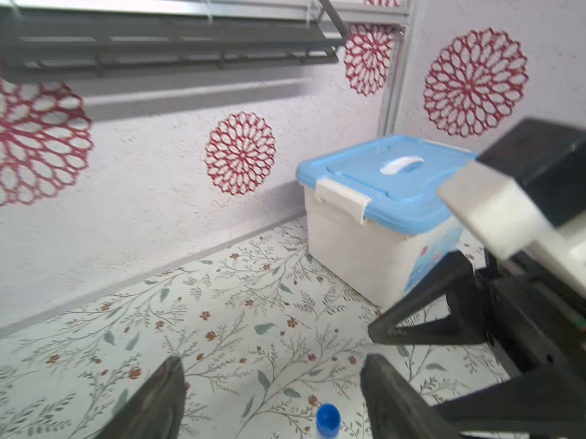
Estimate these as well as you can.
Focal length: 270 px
Operator: Say how far the spot at column 421, row 230 is from the spot at column 343, row 42.
a: 22 inches
b: 5 inches
c: 13 inches
d: 8 inches
Robot: c: 13 inches
Operator: Can you tell me which is farther away, the spot at column 355, row 137 or the spot at column 380, row 404?
a: the spot at column 380, row 404
b: the spot at column 355, row 137
Robot: b: the spot at column 355, row 137
Operator: Check whether the distance from the camera to the spot at column 132, row 292 is below 10 inches.
a: Yes
b: No
Robot: b: No
Operator: Depth to the spot at column 343, row 42, please.
a: 18 inches
b: 31 inches
c: 52 inches
Robot: a: 18 inches
Operator: Estimate the camera's range to the spot at column 421, row 230.
a: 14 inches
b: 7 inches
Robot: a: 14 inches
